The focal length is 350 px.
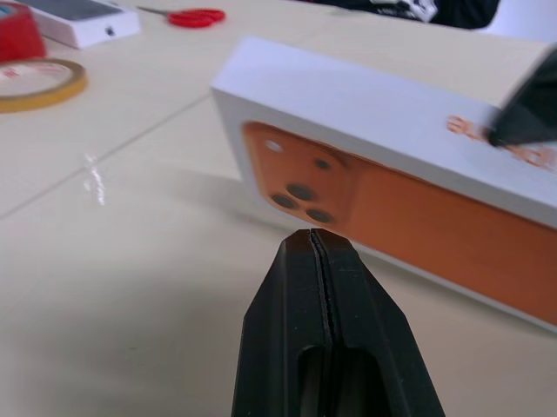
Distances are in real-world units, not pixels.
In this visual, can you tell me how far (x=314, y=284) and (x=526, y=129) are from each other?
0.08 m

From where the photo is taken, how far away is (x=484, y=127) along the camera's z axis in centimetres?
11.1

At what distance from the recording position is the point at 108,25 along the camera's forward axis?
0.43 metres

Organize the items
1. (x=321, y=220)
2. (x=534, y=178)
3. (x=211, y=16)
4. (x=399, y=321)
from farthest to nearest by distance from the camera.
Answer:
1. (x=211, y=16)
2. (x=321, y=220)
3. (x=534, y=178)
4. (x=399, y=321)

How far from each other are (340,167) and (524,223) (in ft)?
0.21

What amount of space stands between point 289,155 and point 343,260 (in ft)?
0.25

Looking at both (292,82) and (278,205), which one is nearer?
(292,82)

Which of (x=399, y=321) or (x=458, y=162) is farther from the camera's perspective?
(x=458, y=162)

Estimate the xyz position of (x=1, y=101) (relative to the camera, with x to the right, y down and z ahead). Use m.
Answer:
(-0.240, -0.095, 0.293)

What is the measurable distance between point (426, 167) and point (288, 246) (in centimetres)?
6.0

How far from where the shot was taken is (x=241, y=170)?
17.1 cm

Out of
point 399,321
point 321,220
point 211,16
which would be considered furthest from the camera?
point 211,16

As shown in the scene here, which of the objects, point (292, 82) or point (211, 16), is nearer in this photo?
point (292, 82)

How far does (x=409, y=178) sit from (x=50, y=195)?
22.0cm

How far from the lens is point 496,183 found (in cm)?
10.5

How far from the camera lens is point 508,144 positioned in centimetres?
10.6

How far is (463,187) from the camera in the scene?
11.1 centimetres

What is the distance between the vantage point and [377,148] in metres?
0.12

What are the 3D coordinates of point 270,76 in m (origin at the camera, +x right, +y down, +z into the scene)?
(-0.003, -0.050, 0.128)

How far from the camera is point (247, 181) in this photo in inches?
6.95

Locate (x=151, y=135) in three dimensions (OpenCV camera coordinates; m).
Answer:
(-0.102, -0.060, 0.277)

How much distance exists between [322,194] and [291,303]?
92 mm

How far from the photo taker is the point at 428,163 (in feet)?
0.36
